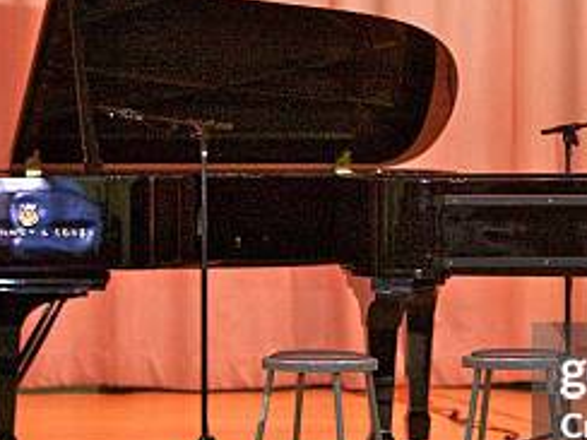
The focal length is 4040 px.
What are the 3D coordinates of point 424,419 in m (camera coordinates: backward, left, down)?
(-14.17, -0.46, 0.70)

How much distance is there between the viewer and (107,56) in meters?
13.5

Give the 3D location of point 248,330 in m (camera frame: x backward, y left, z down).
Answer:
(-17.80, 0.20, 0.49)

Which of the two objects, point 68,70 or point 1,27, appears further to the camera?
point 1,27

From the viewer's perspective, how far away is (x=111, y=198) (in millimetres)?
12903

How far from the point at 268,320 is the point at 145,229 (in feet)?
16.0

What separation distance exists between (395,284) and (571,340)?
0.91m

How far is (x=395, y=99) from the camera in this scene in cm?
1408

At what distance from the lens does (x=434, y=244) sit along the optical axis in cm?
1296

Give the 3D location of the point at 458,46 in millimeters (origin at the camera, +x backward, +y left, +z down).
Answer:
(-18015, -735, -773)

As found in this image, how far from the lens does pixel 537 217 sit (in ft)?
42.3

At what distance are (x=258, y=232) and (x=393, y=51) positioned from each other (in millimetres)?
1134

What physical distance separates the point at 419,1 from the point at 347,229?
4.93 m

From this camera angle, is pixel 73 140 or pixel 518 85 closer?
pixel 73 140

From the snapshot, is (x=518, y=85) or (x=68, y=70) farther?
(x=518, y=85)

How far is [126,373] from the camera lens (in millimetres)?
17642

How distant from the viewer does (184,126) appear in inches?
533

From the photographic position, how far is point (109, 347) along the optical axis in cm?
1764

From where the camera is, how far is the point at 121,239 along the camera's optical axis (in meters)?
12.9

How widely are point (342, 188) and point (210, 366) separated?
468 cm

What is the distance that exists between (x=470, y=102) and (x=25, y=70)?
6.61 ft
